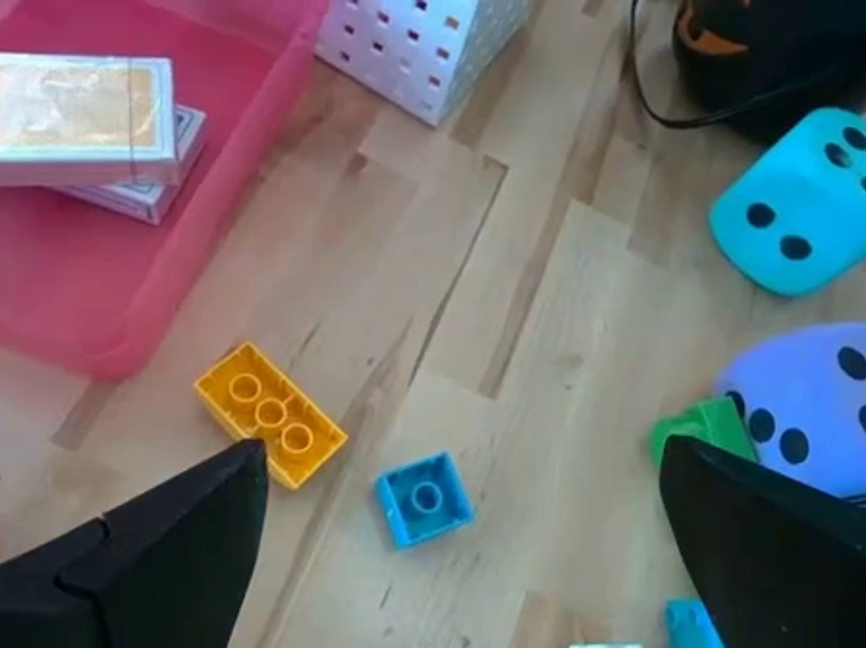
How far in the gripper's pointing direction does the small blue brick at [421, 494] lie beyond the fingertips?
14.3 cm more.

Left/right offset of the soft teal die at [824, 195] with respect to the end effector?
I'd say 21.7 cm right.

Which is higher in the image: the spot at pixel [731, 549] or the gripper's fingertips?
In the image, the gripper's fingertips appear higher than the spot at pixel [731, 549].

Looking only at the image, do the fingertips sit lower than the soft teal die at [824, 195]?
Yes.

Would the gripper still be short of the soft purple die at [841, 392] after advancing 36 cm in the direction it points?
no

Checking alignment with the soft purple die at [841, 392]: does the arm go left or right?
For the soft purple die at [841, 392], it's right.

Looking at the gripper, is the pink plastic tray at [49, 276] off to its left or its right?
Hmm, left.

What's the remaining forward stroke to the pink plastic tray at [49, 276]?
Looks like 19.4 cm.

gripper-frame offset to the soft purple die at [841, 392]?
Shift 18.0 cm right, 5.5 cm down and 15.7 cm forward.

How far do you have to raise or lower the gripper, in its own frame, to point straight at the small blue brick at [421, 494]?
Go 9.9 cm down.

